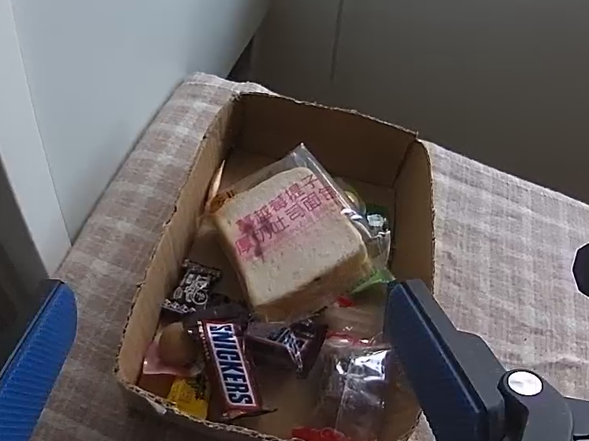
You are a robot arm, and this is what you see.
Query: Is the bagged bread slice narrow enough for fingers limited to a 0.046 meters opening? (yes/no)
Result: No.
Query: In the camera image, is the bagged bread slice up or down from the snack box at pixel (384, 160)?
Result: Down.
Query: camera fixed. does the snack box at pixel (384, 160) move left or right to get centred horizontally?
Result: Left.
